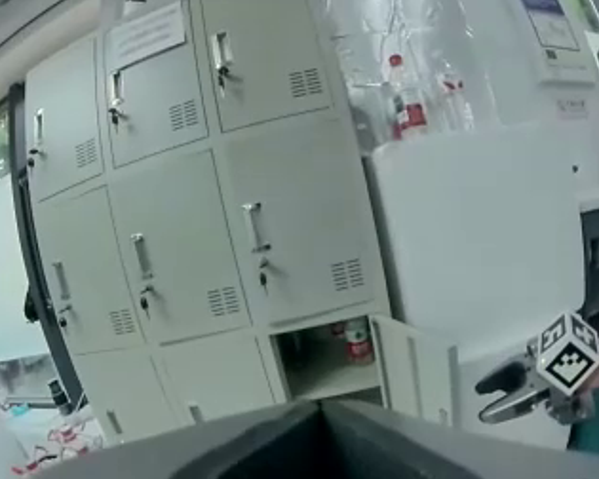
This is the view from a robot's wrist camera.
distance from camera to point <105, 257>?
about 65.1 cm
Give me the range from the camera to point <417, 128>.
about 60.0 cm
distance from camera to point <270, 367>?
about 63.8 cm
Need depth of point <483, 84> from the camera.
about 63.8 cm
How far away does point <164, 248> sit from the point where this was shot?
about 63.8 cm
